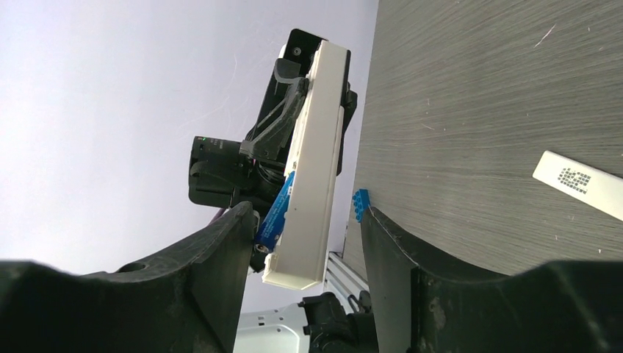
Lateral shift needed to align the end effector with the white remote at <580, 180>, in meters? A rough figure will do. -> Right by 0.23 meters
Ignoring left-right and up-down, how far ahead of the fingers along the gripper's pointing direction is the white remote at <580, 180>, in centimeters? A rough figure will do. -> About 9 centimeters
